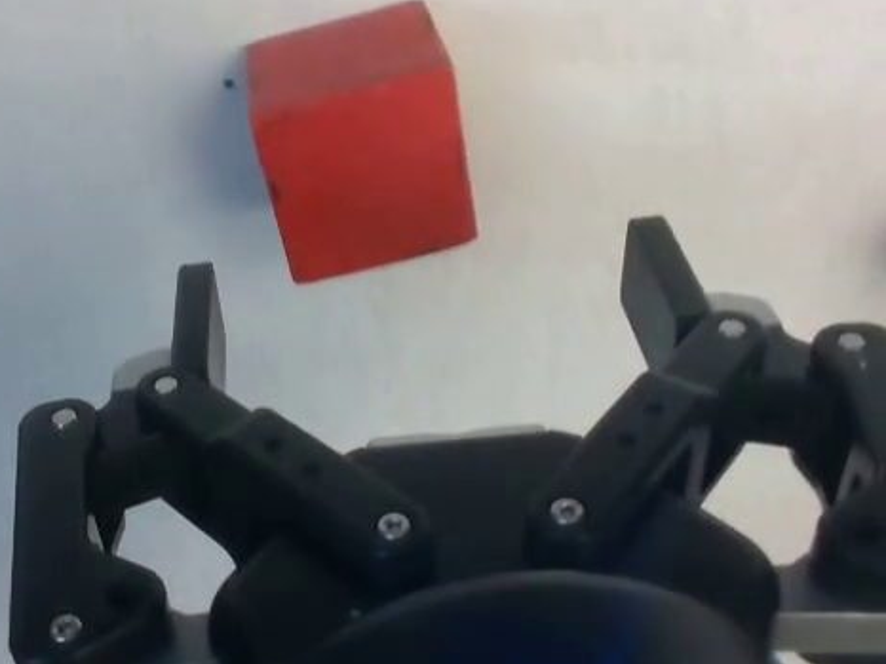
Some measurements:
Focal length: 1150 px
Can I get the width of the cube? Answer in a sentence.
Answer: It's about 4.9 cm across.
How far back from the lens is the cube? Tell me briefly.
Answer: Roughly 27.9 cm from the viewpoint.
